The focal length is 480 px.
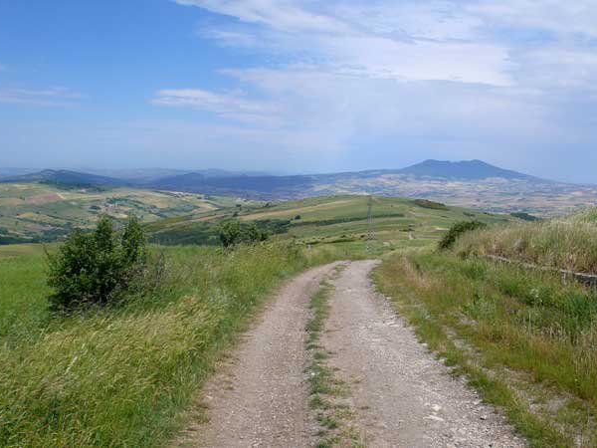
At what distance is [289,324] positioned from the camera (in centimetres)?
1268

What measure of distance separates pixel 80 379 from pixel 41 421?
2.87 feet

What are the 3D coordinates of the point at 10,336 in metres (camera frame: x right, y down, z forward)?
(-4.41, 1.73, 7.74)

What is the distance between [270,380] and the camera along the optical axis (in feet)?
26.8

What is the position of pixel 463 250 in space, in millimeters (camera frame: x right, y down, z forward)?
(7650, 1235, 21721)

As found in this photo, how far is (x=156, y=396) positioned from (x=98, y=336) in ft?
5.49

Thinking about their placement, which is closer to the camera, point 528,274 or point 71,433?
point 71,433

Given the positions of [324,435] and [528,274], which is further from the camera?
[528,274]

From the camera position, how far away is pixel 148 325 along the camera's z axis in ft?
29.5

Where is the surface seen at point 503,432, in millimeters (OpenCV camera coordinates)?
(2432, 2471, 5498)

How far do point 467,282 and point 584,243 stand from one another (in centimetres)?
351

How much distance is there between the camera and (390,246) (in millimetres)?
61935

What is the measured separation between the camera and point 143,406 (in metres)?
6.44

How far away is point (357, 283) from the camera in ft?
69.6

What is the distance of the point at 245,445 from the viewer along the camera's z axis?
573 centimetres

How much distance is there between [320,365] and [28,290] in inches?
804

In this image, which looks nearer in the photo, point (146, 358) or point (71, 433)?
point (71, 433)

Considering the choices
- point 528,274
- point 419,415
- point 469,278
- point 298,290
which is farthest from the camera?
point 298,290

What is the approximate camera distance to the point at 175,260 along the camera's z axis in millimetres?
18379

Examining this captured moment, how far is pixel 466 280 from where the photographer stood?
15.0 m

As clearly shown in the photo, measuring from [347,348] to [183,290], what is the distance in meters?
5.43

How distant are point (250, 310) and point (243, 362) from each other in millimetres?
5050

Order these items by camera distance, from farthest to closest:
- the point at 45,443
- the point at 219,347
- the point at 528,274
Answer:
1. the point at 528,274
2. the point at 219,347
3. the point at 45,443
